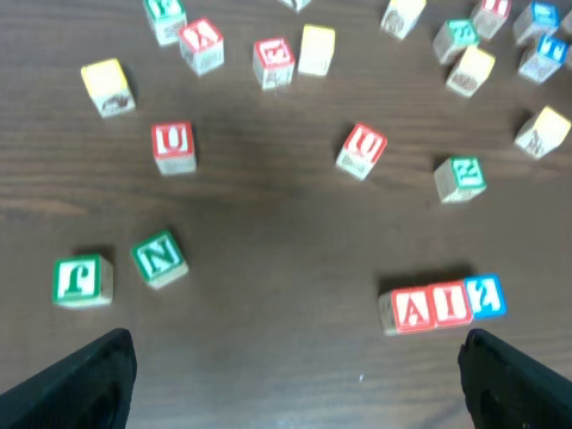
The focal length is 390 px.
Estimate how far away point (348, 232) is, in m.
0.332
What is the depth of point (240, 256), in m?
0.312
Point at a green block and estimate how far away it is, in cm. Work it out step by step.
Position in the image: (157, 256)
Edge pixels: (139, 271), (179, 250)
Span in the image = √((179 − 139)² + (271 − 250)²) = 45 px
True span ≈ 3.1 cm
Depth = focal length × true span / span in the image = 390 × 3.1 / 45 = 26.9 cm
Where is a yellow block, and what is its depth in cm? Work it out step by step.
Position in the image: (103, 73)
Edge pixels: (86, 84), (122, 72)
Span in the image = √((122 − 86)² + (84 − 72)²) = 38 px
True span ≈ 3.0 cm
Depth = focal length × true span / span in the image = 390 × 3.0 / 38 = 30.8 cm
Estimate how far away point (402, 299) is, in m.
0.288
